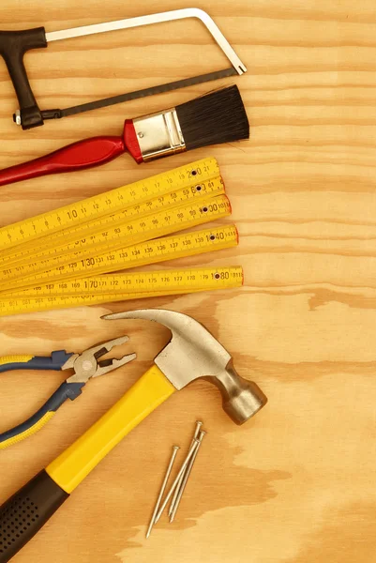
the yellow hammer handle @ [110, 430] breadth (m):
0.022
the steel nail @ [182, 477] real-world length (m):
0.078
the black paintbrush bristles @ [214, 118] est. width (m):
0.038
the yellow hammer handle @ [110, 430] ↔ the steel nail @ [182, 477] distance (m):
0.073
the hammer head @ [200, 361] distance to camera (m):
0.699
